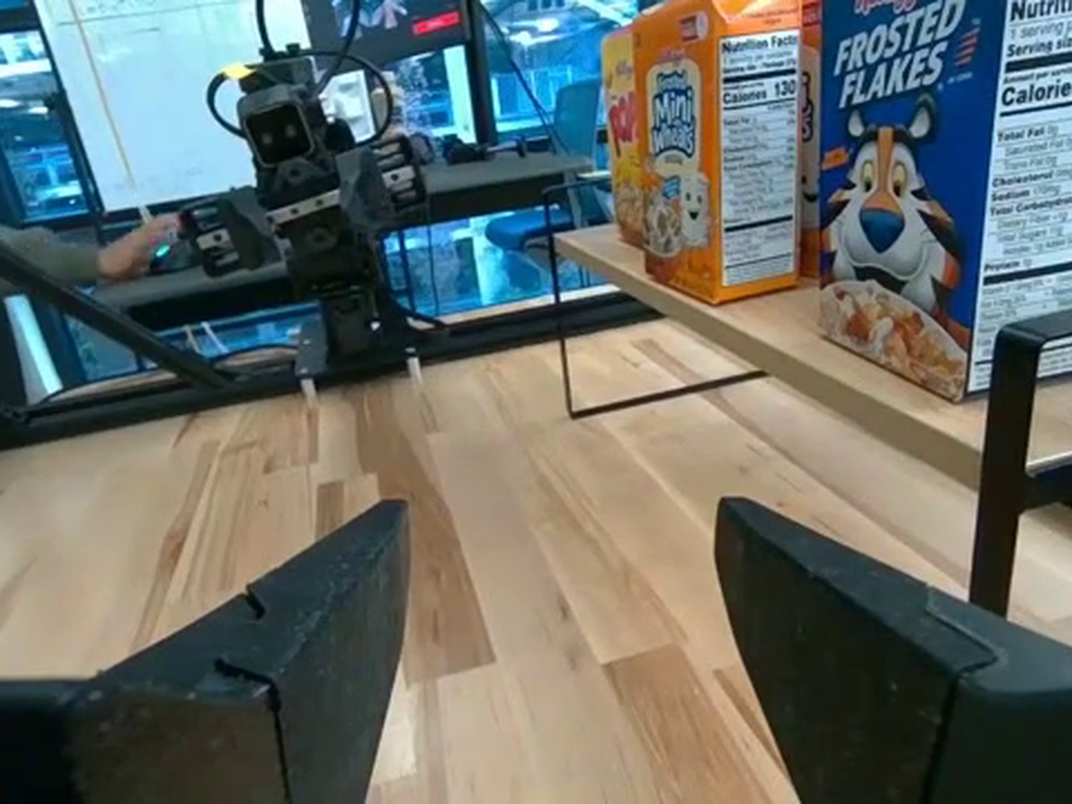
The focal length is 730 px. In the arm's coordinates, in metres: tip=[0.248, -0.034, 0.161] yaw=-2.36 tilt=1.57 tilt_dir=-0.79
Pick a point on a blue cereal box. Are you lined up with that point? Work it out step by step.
Blue cereal box: pixel (977, 90)
Where the gripper would land, going straight down: below the picture
Offset right in the picture ≈ 0.111 m
Offset up in the picture ≈ 0.092 m
Picture right, in the arm's axes = (cos(yaw), sin(yaw)) = (cos(-2.36), sin(-2.36)) = (-0.710, -0.704)
Picture up, in the arm's axes = (-sin(yaw), cos(yaw)) = (0.704, -0.710)
Move = offset right × picture right + offset up × picture up = 0.111 × (-0.710, -0.704) + 0.092 × (0.704, -0.710) = (-0.014, -0.143) m
Goal = tip + move = (0.248, -0.034) + (-0.014, -0.143) = (0.234, -0.177) m
Distance to move = √((-0.014)² + (-0.143)²) = 0.144 m
Lined up (within 0.02 m)? 0.144 ≥ 0.02, so no
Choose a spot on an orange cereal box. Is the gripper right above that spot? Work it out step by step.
Orange cereal box: pixel (615, 97)
Where the gripper would land, going straight down: below the picture
Offset right in the picture ≈ 0.065 m
Offset up in the picture ≈ 0.369 m
Picture right, in the arm's axes = (cos(yaw), sin(yaw)) = (cos(-2.36), sin(-2.36)) = (-0.710, -0.704)
Picture up, in the arm's axes = (-sin(yaw), cos(yaw)) = (0.704, -0.710)
Move = offset right × picture right + offset up × picture up = 0.065 × (-0.710, -0.704) + 0.369 × (0.704, -0.710) = (0.214, -0.308) m
Goal = tip + move = (0.248, -0.034) + (0.214, -0.308) = (0.462, -0.342) m
Distance to move = √(0.214² + (-0.308)²) = 0.375 m
Lined up (within 0.02 m)? 0.375 ≥ 0.02, so no
